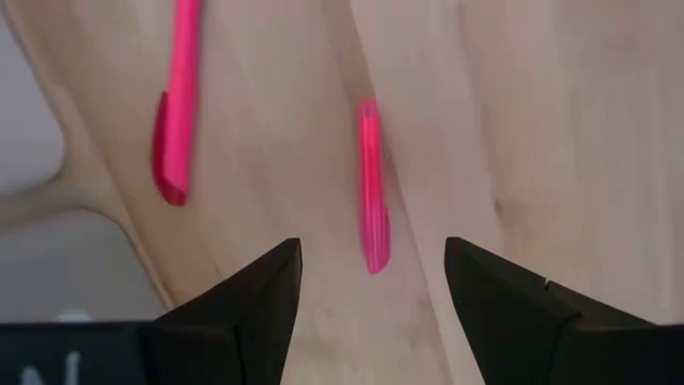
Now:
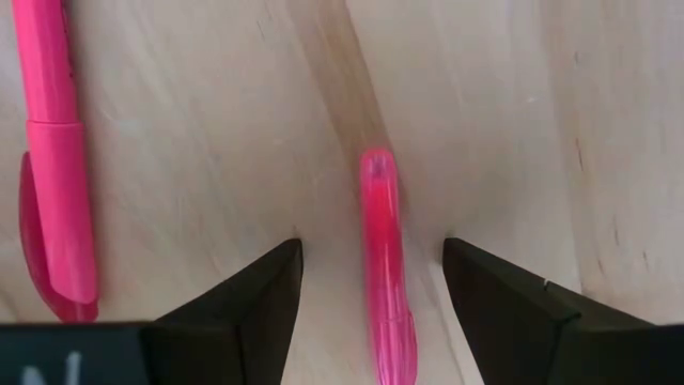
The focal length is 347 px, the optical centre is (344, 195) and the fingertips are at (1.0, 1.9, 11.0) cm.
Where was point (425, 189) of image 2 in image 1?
[396, 131]
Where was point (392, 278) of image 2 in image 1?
[377, 184]
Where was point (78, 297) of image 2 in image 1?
[178, 185]
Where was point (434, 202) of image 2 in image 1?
[401, 140]
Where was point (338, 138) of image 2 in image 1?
[346, 96]
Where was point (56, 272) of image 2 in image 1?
[170, 165]
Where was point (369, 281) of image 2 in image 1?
[360, 184]
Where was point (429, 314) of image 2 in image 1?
[398, 212]
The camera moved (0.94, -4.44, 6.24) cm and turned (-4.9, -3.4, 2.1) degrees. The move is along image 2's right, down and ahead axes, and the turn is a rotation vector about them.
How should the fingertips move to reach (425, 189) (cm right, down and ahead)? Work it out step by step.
Match in image 1: (396, 131)
Lens distortion: small
Corrected for the turn = (396, 131) rotated by (4.9, 3.4, -2.1) degrees = (416, 97)
Shift in y = 97 − 189 = -92 px
Pixels from centre = 97 − 195 = -98 px
Depth = (focal length × move down − pixels from centre × move ahead) ÷ shift = (347 × (-4.44) − (-98) × 6.24) ÷ (-92) = (-1540.68 − (-611.52)) ÷ (-92) = -929.16 ÷ (-92) = 10.1 cm
Right of the camera = (x − centre x) × depth ÷ focal length = (425 − 344) × 10.1 ÷ 347 = 2.4 cm
Down from the camera = (y − centre y) × depth ÷ focal length = (189 − 195) × 10.1 ÷ 347 = -0.2 cm
Offset = (right, down, depth) − fingertips = (2.4, -0.2, 10.1) − (1.0, 1.9, 11.0) = (1.4, -2.1, -0.9) cm
Would the fingertips close on that exact spot? no
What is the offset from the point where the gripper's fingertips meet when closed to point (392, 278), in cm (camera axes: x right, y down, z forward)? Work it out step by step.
Match in image 1: (377, 184)
Lens distortion: small
Corrected for the turn = (377, 184) rotated by (4.9, 3.4, -2.1) degrees = (397, 152)
Shift in y = 152 − 278 = -126 px
Pixels from centre = 152 − 195 = -43 px
Depth = (focal length × move down − pixels from centre × move ahead) ÷ shift = (347 × (-4.44) − (-43) × 6.24) ÷ (-126) = (-1540.68 − (-268.32)) ÷ (-126) = -1272.36 ÷ (-126) = 10.1 cm
Right of the camera = (x − centre x) × depth ÷ focal length = (392 − 344) × 10.1 ÷ 347 = 1.4 cm
Down from the camera = (y − centre y) × depth ÷ focal length = (278 − 195) × 10.1 ÷ 347 = 2.4 cm
Offset = (right, down, depth) − fingertips = (1.4, 2.4, 10.1) − (1.0, 1.9, 11.0) = (0.4, 0.5, -0.9) cm
Would the fingertips close on that exact spot? yes
